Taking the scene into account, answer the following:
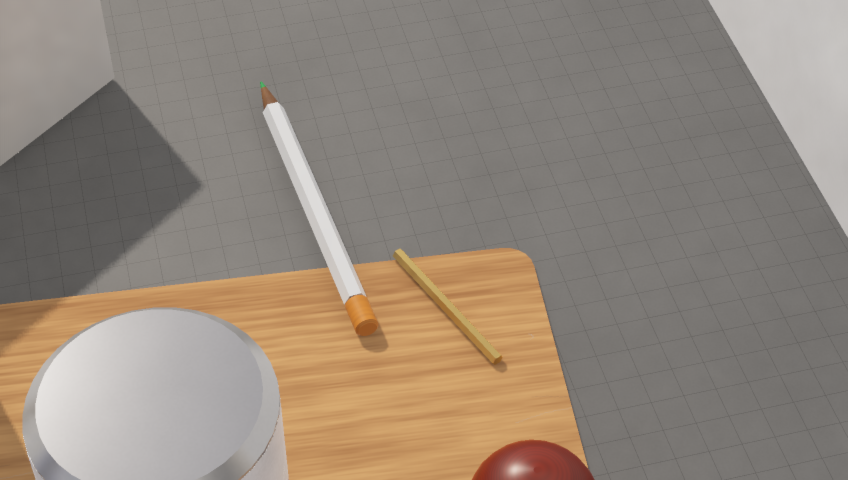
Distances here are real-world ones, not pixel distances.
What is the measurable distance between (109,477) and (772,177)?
336mm

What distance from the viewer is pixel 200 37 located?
686mm

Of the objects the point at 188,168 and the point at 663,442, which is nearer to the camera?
the point at 663,442

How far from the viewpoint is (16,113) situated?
62.4 centimetres

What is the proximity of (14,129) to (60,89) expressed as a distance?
0.026 m

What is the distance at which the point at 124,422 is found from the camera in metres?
0.399

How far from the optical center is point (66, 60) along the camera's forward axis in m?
0.635

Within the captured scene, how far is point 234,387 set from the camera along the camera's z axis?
1.335 feet

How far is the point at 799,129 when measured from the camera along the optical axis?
0.764 meters

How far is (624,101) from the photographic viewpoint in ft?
2.166

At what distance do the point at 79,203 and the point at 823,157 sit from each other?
0.347 m

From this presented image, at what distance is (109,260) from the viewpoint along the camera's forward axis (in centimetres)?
60.0

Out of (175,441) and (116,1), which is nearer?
(175,441)

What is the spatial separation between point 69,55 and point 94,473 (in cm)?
28.6

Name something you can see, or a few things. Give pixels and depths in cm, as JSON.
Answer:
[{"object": "pencil", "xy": [319, 217], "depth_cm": 60.2}]

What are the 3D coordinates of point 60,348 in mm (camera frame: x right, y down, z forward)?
(-96, 29, 418)

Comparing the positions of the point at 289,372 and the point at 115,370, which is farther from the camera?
the point at 289,372

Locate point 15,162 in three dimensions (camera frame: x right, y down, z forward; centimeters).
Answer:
(-16.4, -3.1, 63.4)
